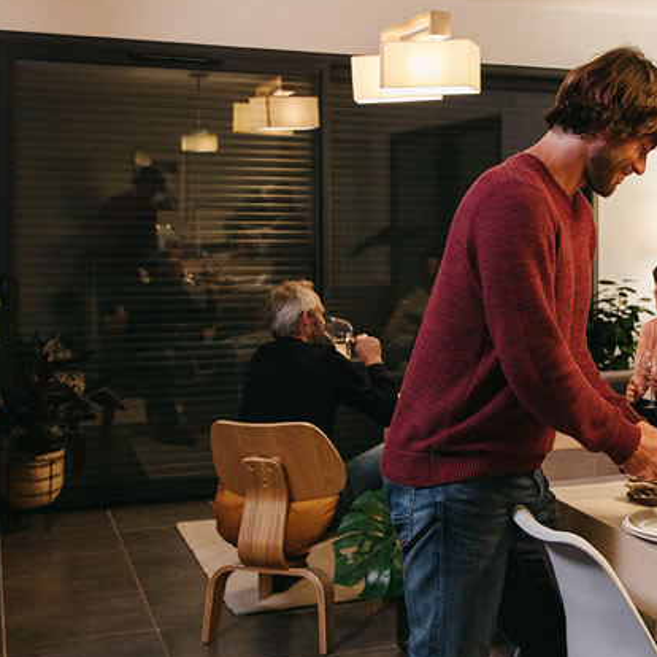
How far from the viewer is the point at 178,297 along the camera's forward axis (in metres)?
5.49

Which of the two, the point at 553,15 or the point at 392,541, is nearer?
the point at 392,541

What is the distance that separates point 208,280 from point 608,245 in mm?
2565

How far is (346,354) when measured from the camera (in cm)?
379

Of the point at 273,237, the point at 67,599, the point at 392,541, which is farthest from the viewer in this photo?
the point at 273,237

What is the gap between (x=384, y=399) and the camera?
136 inches

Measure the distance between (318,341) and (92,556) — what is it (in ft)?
5.26

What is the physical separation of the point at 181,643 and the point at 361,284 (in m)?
2.93

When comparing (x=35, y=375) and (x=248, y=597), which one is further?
(x=35, y=375)

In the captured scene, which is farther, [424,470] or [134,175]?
[134,175]

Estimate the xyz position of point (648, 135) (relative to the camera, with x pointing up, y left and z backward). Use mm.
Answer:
(328, -544, -1788)

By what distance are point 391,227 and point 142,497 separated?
2.06 meters

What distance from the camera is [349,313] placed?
589cm

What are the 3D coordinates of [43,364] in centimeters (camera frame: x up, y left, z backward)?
(-17, 133, -483)

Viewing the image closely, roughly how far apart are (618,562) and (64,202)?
4115 millimetres

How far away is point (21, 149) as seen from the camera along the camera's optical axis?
5194 millimetres

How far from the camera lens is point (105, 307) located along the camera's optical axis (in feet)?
17.6

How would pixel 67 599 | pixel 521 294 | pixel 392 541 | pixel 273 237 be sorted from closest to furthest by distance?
1. pixel 521 294
2. pixel 392 541
3. pixel 67 599
4. pixel 273 237

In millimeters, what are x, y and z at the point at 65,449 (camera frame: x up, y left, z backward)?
(-613, 1326, -5211)

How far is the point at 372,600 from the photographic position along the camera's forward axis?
12.1 ft

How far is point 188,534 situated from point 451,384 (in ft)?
10.6

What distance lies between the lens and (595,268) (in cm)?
647

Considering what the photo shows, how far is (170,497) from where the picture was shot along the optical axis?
5463 millimetres
